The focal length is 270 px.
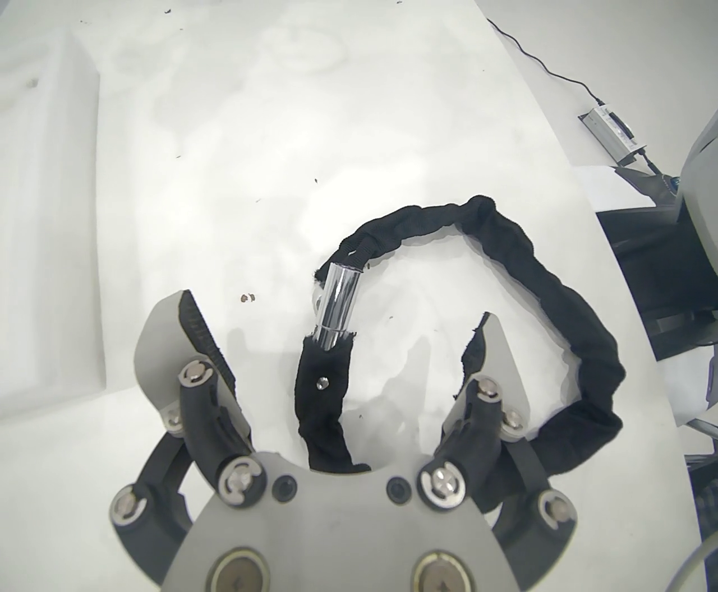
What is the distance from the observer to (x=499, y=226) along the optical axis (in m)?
0.177

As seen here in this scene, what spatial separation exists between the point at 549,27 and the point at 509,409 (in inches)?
85.39

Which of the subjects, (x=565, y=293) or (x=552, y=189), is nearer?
(x=565, y=293)

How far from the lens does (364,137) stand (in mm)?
221

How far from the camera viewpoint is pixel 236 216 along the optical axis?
19.4 centimetres

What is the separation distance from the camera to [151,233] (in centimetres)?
18.6

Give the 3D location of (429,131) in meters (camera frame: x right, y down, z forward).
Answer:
(0.074, -0.147, 0.227)

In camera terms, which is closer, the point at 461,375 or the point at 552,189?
the point at 461,375

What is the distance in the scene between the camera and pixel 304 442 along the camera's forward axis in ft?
0.506

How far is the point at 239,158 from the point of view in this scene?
0.682 feet

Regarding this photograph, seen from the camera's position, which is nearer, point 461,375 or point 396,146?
point 461,375

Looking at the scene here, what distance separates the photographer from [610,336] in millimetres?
154

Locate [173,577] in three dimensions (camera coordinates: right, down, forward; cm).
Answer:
(-3.3, 5.3, 4.6)

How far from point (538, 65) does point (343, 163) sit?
65.09 inches

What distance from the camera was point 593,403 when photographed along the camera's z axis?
153 millimetres

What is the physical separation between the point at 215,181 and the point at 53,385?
16.3 cm

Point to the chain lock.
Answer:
[561, 303]

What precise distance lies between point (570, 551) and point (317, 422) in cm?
17.2
